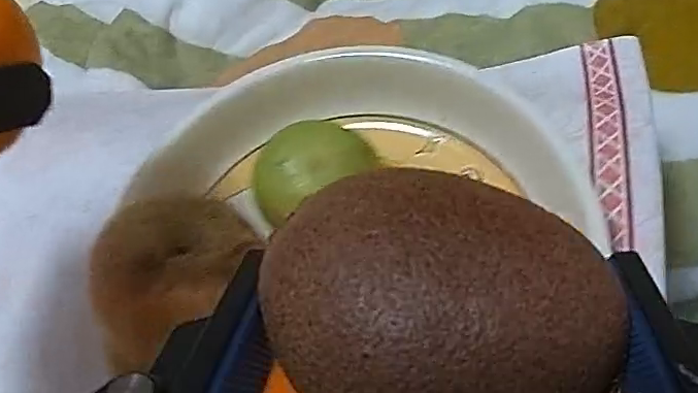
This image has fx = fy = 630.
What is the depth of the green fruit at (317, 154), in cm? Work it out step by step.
Real size ≈ 4.5 cm
Edge pixels: (253, 192), (354, 133)
Apparent size = √((354 − 253)² + (192 − 133)²) = 117 px
Depth = focal length × real size / apparent size = 630 × 4.5 / 117 = 24.2 cm
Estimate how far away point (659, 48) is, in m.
0.42
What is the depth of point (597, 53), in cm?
31.4
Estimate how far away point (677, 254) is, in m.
0.39
